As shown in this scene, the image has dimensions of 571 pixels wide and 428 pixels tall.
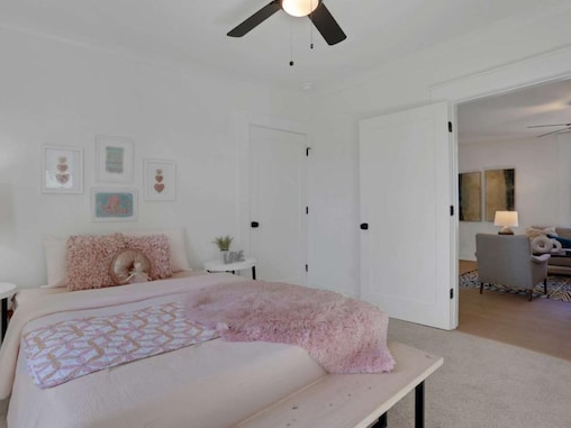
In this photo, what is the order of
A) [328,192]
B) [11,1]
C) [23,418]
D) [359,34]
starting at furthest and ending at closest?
[328,192], [359,34], [11,1], [23,418]

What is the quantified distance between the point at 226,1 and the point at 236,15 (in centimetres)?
18

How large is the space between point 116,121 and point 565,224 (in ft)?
24.2

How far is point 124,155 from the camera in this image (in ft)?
9.80

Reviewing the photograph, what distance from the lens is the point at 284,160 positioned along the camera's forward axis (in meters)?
4.25

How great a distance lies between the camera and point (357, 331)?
1675 millimetres

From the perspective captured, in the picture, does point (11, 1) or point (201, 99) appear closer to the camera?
point (11, 1)

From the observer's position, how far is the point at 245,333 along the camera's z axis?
1.53 metres

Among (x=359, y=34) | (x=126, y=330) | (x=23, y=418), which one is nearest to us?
(x=23, y=418)

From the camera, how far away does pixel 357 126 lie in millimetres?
4012

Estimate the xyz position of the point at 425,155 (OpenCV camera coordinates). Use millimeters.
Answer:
(1328, -560, 3359)

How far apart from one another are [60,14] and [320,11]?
1.92 meters

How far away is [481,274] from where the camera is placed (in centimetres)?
469

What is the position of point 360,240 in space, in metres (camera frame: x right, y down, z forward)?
(0.83, 0.30, 3.93)

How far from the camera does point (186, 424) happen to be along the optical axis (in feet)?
3.50

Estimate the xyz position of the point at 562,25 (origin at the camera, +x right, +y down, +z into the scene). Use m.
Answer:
(2.03, -1.39, 2.64)

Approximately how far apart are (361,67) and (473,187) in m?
4.97

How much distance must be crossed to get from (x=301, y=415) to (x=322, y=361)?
1.01 ft

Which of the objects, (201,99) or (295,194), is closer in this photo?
(201,99)

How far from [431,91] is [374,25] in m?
0.97

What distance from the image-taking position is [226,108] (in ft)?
12.1

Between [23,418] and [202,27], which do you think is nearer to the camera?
[23,418]

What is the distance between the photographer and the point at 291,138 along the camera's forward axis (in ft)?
14.2
